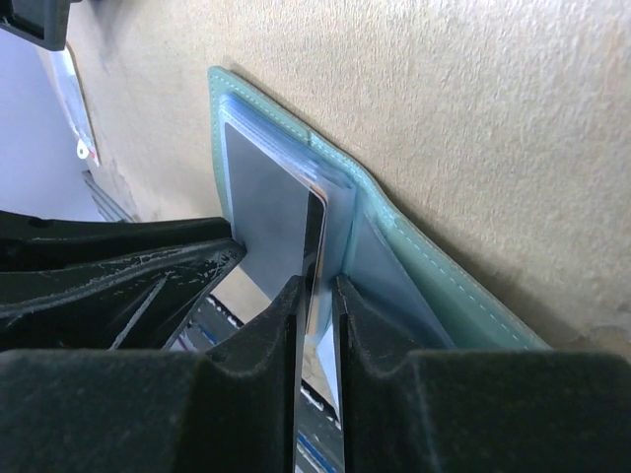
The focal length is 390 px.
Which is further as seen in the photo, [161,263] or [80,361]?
[161,263]

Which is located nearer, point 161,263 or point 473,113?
point 473,113

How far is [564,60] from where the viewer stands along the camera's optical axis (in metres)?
0.066

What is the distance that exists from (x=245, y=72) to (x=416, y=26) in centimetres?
7.9

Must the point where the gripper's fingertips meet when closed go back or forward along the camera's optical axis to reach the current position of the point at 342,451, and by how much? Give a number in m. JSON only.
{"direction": "forward", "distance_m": 0.079}

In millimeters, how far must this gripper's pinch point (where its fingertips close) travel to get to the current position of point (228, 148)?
64

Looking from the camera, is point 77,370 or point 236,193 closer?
point 77,370

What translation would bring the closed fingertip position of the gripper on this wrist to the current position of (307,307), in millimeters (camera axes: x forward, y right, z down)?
(5, -5, 11)

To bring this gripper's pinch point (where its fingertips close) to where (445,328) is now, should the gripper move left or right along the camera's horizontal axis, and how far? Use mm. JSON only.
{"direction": "right", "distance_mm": 35}

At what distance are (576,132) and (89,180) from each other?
2.348 feet

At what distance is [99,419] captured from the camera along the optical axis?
31 millimetres

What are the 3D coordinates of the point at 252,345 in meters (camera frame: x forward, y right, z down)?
(0.081, -0.014, 0.022)

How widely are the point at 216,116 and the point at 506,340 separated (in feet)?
0.443

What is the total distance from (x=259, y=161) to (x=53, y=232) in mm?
94

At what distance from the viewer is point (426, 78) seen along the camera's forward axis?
0.288 ft

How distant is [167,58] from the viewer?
0.195 m

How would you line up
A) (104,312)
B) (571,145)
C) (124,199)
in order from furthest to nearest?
(124,199)
(104,312)
(571,145)

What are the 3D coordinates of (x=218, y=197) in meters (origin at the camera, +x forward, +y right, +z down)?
(0.221, -0.059, -0.025)

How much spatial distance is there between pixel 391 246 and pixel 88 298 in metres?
0.120

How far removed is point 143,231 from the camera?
17.1 cm

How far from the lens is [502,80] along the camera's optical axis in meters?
0.075

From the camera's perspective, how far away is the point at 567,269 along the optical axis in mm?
81

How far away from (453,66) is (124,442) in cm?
8.6

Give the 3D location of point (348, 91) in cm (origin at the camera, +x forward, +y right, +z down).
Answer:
(10.8, 0.7, -4.2)

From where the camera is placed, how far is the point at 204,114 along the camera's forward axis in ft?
0.619

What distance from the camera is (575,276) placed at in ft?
0.263

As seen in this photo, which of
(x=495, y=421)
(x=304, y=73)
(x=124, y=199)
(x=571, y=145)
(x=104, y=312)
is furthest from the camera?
(x=124, y=199)
